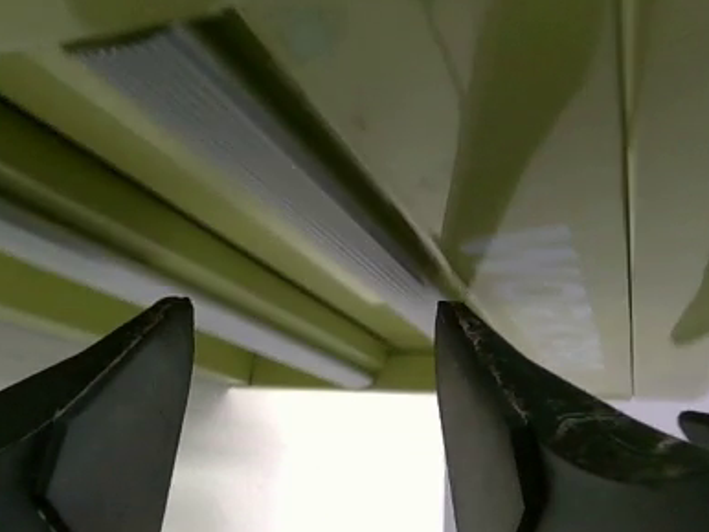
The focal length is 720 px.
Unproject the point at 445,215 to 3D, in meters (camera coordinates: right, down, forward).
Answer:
(0.013, -0.007, 0.102)

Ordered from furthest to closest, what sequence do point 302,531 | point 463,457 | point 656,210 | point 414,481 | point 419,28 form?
1. point 414,481
2. point 302,531
3. point 463,457
4. point 656,210
5. point 419,28

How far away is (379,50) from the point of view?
2.52 inches

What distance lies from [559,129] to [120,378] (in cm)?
6.8

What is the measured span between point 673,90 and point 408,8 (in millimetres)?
28

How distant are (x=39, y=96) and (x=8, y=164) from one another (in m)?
0.01

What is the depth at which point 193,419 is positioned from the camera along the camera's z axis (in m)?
0.31

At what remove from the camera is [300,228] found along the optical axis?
4.25 inches

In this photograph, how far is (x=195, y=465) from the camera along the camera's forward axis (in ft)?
1.02

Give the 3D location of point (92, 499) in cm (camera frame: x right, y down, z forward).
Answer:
(-3.3, 3.0, 9.2)

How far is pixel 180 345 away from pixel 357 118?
79 millimetres

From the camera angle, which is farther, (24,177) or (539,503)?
(24,177)

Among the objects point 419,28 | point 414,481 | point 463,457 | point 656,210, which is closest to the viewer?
point 419,28

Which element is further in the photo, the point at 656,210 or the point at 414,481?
the point at 414,481

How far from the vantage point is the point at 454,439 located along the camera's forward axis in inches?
4.90

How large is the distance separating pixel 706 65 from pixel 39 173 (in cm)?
10.5

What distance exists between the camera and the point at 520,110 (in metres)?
0.07

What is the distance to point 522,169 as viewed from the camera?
8.6 centimetres

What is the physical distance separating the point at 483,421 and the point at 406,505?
0.53 m

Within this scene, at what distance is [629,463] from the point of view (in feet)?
0.22

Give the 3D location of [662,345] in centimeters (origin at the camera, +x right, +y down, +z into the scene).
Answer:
(7.5, 1.9, 17.8)

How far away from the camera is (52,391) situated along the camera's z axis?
3.69 inches

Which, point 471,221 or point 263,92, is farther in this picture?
point 471,221
